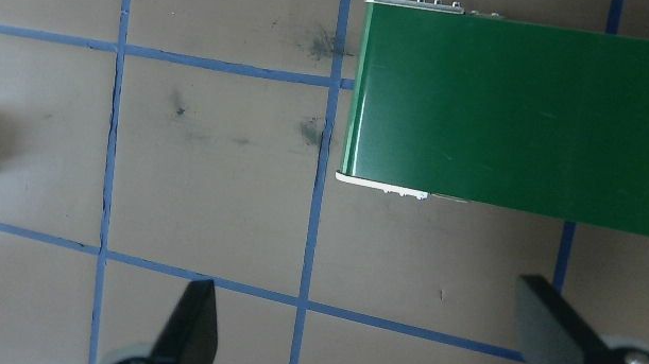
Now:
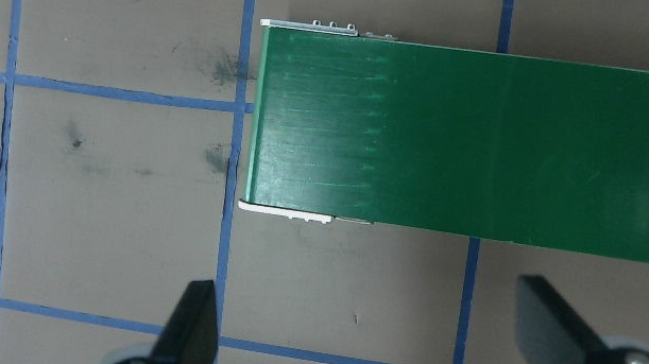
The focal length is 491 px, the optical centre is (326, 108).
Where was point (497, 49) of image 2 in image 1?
[606, 30]
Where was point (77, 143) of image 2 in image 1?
[180, 111]
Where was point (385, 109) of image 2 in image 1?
[487, 89]
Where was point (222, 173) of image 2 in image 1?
[315, 145]
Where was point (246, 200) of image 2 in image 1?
[344, 172]
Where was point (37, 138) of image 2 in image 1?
[144, 105]
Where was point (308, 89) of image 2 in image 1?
[410, 66]
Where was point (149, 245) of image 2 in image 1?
[244, 210]
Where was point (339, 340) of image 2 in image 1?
[423, 313]
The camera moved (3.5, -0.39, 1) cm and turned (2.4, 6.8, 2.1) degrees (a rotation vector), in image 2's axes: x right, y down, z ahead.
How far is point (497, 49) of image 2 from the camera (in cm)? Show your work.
Match in image 1: (606, 30)
Lens distortion: small
Without the rotation = (606, 30) rotated by (-2.4, -6.8, -2.1) degrees = (530, 46)
Parallax in x = 530 − 497 = 33 px
Pixels from centre = 530 − 326 = 204 px
Depth = (focal length × move right − pixels from centre × move ahead) / parallax = (491 × 3.5 − 204 × 1) / 33 = (1718.5 − 204) / 33 = 1514.5 / 33 = 45.9 cm
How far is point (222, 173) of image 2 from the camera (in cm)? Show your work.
Match in image 1: (315, 145)
Lens distortion: small
Without the rotation = (315, 145) rotated by (-2.4, -6.8, -2.1) degrees = (258, 168)
Parallax in x = 258 − 222 = 36 px
Pixels from centre = 258 − 326 = -68 px
Depth = (focal length × move right − pixels from centre × move ahead) / parallax = (491 × 3.5 − (-68) × 1) / 36 = (1718.5 − (-68)) / 36 = 1786.5 / 36 = 49.6 cm
